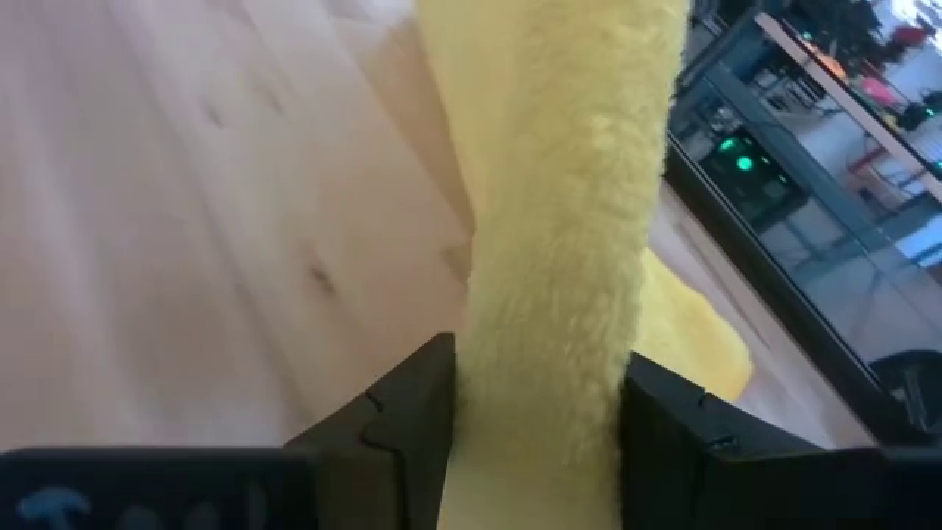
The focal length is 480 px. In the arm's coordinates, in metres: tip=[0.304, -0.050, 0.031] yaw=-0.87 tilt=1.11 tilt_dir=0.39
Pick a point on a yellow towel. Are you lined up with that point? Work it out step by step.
Yellow towel: at (545, 398)
Spot straight below the gripper: (518, 349)
Gap right in the picture ≈ -0.008 m (measured in the arm's xy plane; from this camera angle, the point appears right of the landing spot)
Gap up in the picture ≈ -0.020 m
Picture right, in the arm's axes = (cos(yaw), sin(yaw)) = (cos(-0.87), sin(-0.87)) = (0.645, -0.764)
Picture up, in the arm's axes = (-sin(yaw), cos(yaw)) = (0.764, 0.645)
Move = gap right × picture right + gap up × picture up = -0.008 × (0.645, -0.764) + (-0.020) × (0.764, 0.645) = (-0.020, -0.007) m
New position = tip + move = (0.304, -0.050) + (-0.020, -0.007) = (0.284, -0.057) m
Length of the move = √((-0.020)² + (-0.007)²) = 0.021 m
Lined up (within 0.02 m)? 0.021 ≥ 0.02, so no
